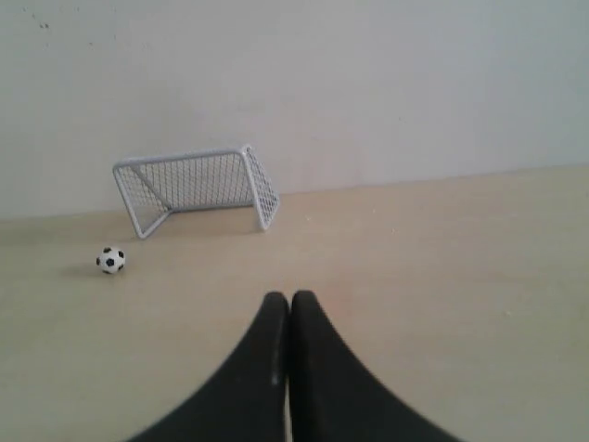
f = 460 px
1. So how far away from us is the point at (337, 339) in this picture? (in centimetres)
9.3 centimeters
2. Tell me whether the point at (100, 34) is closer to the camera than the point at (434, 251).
No
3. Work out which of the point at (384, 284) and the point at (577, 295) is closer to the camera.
The point at (577, 295)
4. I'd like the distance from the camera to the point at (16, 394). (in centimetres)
45.3 centimeters
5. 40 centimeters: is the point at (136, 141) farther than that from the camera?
Yes
